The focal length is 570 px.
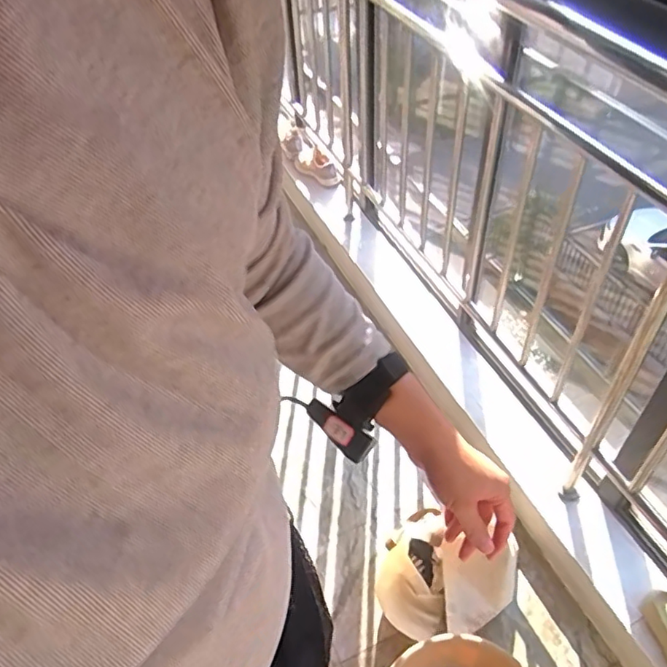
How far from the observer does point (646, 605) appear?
1.177 m

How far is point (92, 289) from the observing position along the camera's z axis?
8.33 inches

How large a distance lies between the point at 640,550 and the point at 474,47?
1232mm

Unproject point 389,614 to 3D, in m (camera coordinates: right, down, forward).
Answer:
(0.133, 0.672, 1.295)

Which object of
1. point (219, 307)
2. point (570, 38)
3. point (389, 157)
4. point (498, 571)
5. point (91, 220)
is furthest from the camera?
point (389, 157)

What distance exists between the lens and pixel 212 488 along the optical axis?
0.258 meters

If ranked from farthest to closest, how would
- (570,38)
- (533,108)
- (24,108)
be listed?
1. (533,108)
2. (570,38)
3. (24,108)

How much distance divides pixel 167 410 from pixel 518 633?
1.361 meters

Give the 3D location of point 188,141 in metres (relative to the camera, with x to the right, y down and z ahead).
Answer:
(-0.054, -0.072, 0.238)

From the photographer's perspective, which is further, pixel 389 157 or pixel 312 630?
pixel 389 157

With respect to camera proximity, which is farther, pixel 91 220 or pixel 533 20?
pixel 533 20

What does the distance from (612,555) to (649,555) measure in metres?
0.085

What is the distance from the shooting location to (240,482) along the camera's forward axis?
0.265m

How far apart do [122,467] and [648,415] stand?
118.7cm

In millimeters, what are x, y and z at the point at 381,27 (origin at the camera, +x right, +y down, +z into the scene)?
(156, -908, 1837)

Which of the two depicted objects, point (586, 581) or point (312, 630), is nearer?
point (312, 630)

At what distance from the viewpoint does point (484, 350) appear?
179.3 centimetres

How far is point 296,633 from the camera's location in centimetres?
47.4

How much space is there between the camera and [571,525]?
53.45 inches

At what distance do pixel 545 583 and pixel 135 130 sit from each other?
1.485 metres

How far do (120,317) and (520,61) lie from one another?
129.2cm

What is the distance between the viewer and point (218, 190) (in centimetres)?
25.0

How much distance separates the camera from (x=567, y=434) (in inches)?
59.74
